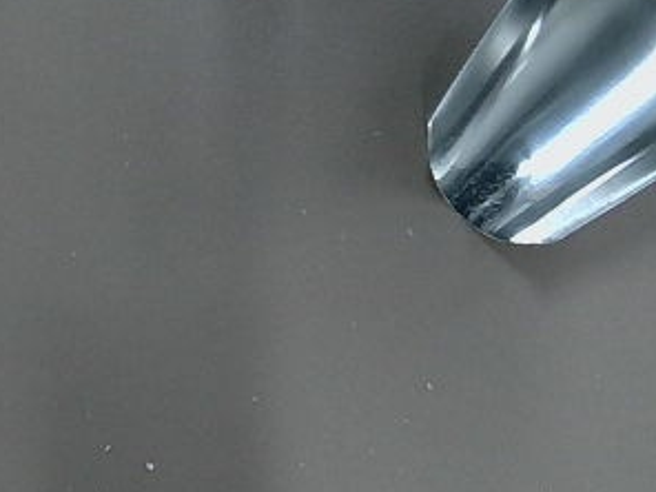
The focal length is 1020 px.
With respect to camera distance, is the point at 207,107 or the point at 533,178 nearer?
the point at 533,178

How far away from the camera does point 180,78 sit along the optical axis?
43.7cm

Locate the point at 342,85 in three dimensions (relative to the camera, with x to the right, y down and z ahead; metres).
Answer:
(0.006, -0.067, 0.435)

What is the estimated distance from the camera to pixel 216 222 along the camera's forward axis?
429 millimetres

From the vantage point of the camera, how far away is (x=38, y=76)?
439 mm

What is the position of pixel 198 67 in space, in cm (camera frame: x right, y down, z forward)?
(-5.5, -7.6, 43.8)

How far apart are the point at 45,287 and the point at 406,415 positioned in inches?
6.32

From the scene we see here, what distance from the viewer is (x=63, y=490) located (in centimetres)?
41.5

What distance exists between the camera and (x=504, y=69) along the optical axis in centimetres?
40.8

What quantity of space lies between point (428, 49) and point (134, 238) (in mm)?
146

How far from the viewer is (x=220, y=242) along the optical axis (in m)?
0.428

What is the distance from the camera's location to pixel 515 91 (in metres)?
0.407

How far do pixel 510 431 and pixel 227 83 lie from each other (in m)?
0.186

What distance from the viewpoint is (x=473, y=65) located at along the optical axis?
0.412 m

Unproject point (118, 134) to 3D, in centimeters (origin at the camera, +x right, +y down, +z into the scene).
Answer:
(-9.0, -4.8, 43.5)

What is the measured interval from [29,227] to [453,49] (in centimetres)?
19.3

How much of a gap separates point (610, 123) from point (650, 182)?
2.7 centimetres

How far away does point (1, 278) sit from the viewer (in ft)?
1.404

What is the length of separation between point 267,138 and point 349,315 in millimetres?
82
